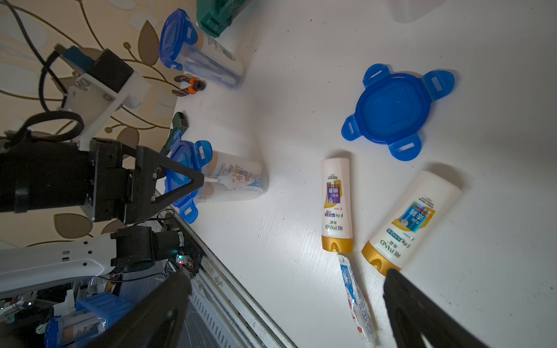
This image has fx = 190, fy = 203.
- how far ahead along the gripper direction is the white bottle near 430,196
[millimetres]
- About 108 mm
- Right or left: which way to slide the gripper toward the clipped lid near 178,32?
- Left
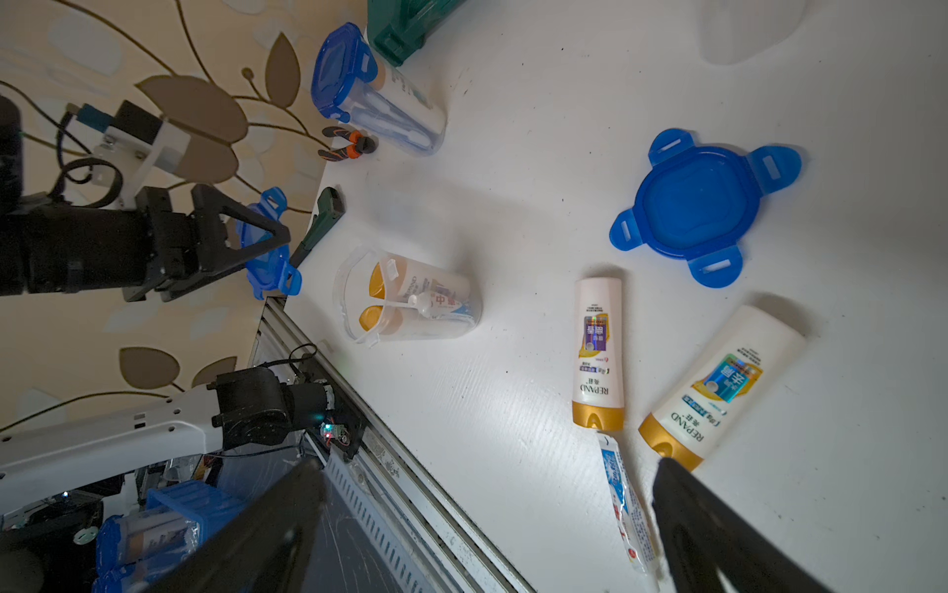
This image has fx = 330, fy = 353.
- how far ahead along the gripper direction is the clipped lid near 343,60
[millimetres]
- About 338 mm
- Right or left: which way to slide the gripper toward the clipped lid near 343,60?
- Left
